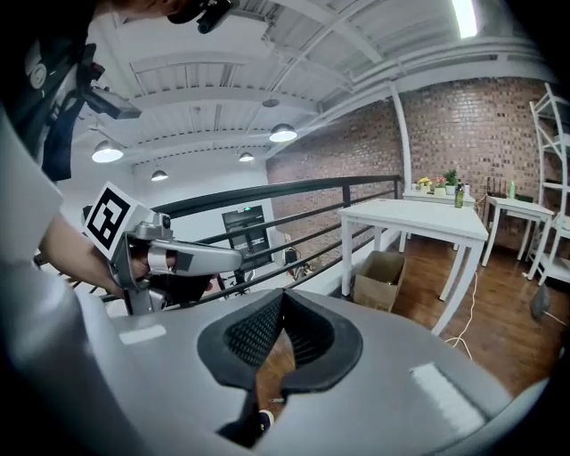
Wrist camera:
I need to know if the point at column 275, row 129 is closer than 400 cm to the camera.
Yes.
